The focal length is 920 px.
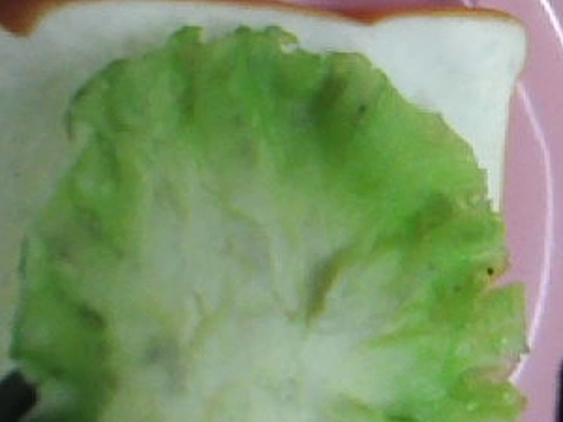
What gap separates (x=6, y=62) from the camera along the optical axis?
0.134 meters

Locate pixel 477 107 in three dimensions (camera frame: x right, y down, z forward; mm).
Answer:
(38, -20, 177)

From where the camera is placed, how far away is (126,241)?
11.0cm

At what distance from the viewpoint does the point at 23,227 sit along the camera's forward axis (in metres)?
0.134

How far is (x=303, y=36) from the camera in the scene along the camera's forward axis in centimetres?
15.4

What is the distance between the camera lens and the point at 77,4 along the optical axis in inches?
5.48

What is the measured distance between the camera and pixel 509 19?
18.1 cm

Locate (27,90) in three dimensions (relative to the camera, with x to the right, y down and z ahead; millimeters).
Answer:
(-36, -17, 134)

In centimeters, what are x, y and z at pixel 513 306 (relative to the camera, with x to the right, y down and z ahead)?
(4.4, 1.8, 17.7)

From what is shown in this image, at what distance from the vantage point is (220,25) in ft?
0.478

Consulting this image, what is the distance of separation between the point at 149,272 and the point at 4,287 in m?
0.034

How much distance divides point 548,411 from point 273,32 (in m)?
0.125

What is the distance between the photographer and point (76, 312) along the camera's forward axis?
10.6cm

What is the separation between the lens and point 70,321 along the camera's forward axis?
10.6cm
